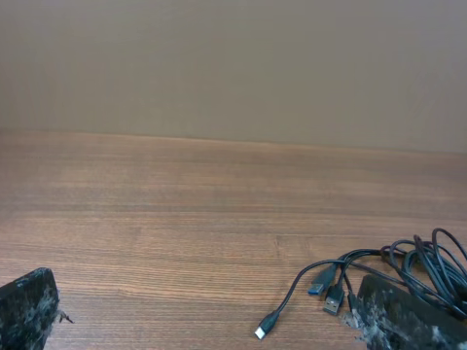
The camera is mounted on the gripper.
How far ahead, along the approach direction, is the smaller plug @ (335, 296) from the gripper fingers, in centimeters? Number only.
14.9

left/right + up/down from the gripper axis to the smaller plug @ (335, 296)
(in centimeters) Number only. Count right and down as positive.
[11.9, 16.3]

